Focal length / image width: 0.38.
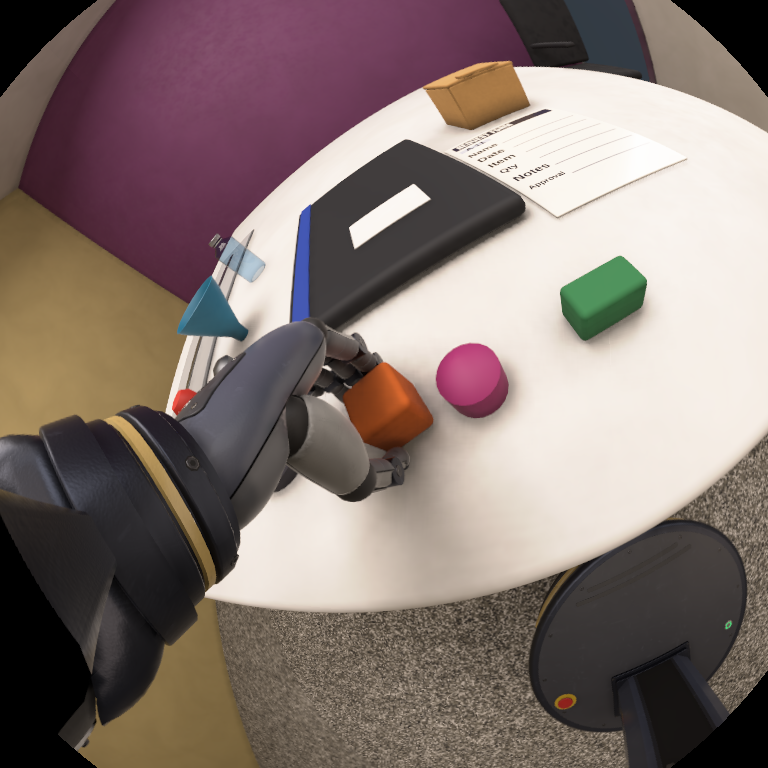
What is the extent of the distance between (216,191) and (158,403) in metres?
1.643

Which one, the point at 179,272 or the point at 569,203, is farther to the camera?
the point at 179,272

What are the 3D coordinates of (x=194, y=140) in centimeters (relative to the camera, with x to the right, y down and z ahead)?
(-132.6, -170.4, 118.6)

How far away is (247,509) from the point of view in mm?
71

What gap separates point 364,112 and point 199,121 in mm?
1161

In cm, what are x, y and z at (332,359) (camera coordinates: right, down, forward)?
(-3.5, -1.7, 19.6)

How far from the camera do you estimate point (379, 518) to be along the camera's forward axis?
180 mm

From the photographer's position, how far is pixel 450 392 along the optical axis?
0.158 metres

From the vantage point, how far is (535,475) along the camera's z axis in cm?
13.8

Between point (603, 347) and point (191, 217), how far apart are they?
2597 mm

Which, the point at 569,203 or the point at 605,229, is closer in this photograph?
the point at 605,229

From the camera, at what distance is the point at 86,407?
113.5 cm

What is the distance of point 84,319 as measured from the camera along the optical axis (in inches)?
49.40

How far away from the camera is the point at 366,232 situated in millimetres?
295

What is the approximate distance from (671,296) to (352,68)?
2252 millimetres

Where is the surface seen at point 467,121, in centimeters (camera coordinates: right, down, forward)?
(14.1, -44.3, 33.0)

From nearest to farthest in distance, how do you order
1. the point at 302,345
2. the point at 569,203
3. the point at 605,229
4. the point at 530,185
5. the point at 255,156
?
1. the point at 302,345
2. the point at 605,229
3. the point at 569,203
4. the point at 530,185
5. the point at 255,156

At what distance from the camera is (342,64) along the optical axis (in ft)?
3.358

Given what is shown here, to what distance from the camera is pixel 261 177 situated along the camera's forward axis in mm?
1602

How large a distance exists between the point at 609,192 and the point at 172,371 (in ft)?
8.448

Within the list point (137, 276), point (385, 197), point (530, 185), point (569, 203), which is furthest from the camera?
point (137, 276)

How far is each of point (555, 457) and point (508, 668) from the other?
93.0 cm
